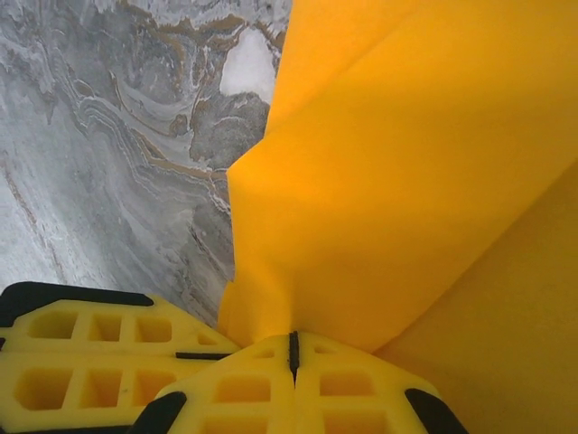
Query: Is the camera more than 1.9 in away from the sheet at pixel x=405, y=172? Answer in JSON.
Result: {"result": true}
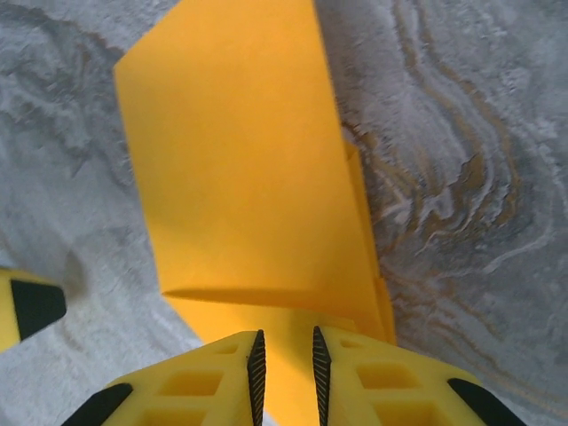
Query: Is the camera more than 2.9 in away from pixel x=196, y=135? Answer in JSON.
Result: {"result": true}
